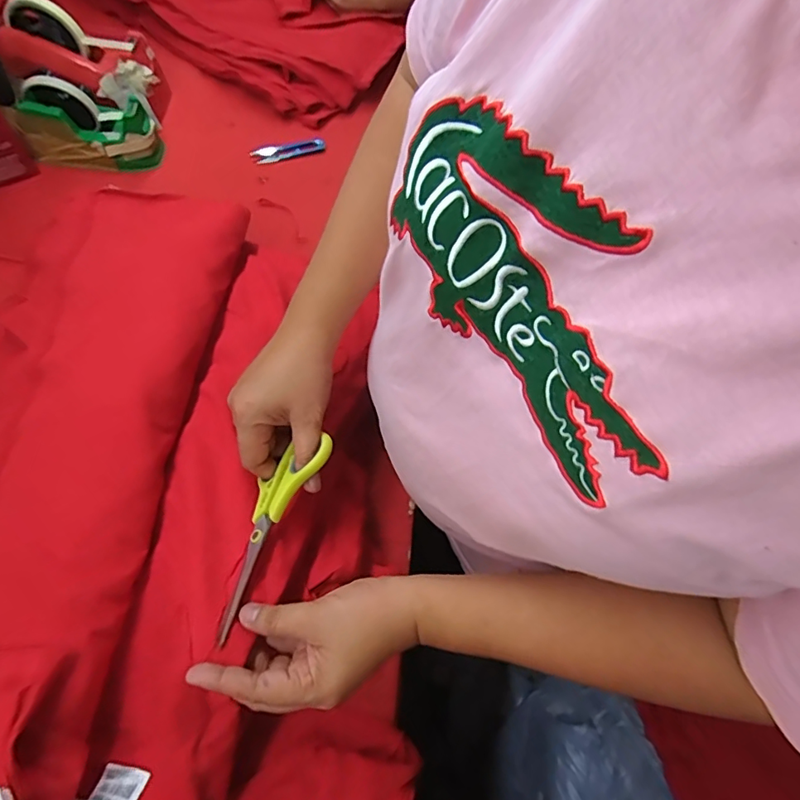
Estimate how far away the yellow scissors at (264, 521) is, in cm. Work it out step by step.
Edges: (331, 437), (216, 641)
True span parallel to the image plane: about 19.0 cm
Span in pixels = sqrt((331 - 216)^2 + (641 - 437)^2) = 234 px
Focal length: about 500 px
Depth = focal length * true span / span in pixels = 500 * 19.0 / 234 = 40.6 cm
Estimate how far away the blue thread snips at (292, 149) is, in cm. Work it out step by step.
Edges: (250, 157), (325, 143)
True span parallel to the image plane: about 11.0 cm
Span in pixels = sqrt((325 - 250)^2 + (157 - 143)^2) = 76 px
Depth = focal length * true span / span in pixels = 500 * 11.0 / 76 = 72.4 cm
